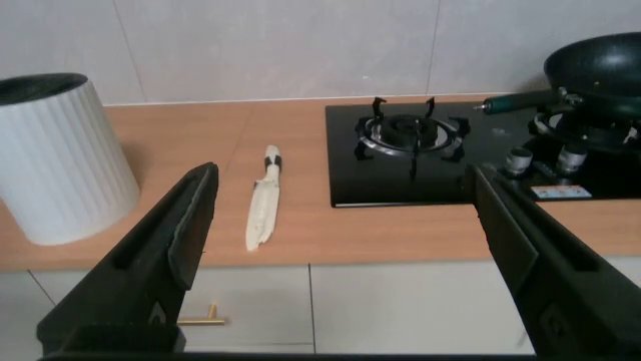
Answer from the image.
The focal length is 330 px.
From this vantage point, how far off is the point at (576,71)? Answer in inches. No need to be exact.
Depth: 29 inches.
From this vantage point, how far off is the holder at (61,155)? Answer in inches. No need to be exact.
Depth: 16 inches.
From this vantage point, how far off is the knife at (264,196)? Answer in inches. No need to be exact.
Depth: 20 inches.
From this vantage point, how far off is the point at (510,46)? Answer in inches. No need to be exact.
Depth: 34 inches.
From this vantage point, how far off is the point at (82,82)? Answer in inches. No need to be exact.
Depth: 17 inches.
